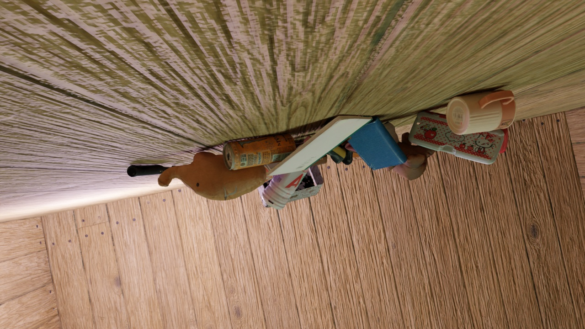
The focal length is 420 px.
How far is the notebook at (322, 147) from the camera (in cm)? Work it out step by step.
Edges: (266, 173), (371, 117)
Physical span ≈ 25.0 cm
Apparent span = √((371 - 266)² + (173 - 117)²) = 119 px
Depth = focal length · physical span / apparent span = 420 · 25.0 / 119 = 88.2 cm
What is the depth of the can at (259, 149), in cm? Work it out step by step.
Edges: (223, 157), (295, 145)
Physical span ≈ 15.2 cm
Apparent span = √((295 - 223)² + (157 - 145)²) = 73 px
Depth = focal length · physical span / apparent span = 420 · 15.2 / 73 = 87.5 cm
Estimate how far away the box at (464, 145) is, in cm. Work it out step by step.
Edges: (412, 126), (506, 148)
Physical span ≈ 22.1 cm
Apparent span = √((506 - 412)² + (148 - 126)²) = 97 px
Depth = focal length · physical span / apparent span = 420 · 22.1 / 97 = 95.7 cm
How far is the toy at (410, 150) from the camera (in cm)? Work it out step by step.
Edges: (348, 143), (418, 177)
Physical span ≈ 19.6 cm
Apparent span = √((418 - 348)² + (177 - 143)²) = 78 px
Depth = focal length · physical span / apparent span = 420 · 19.6 / 78 = 105.5 cm
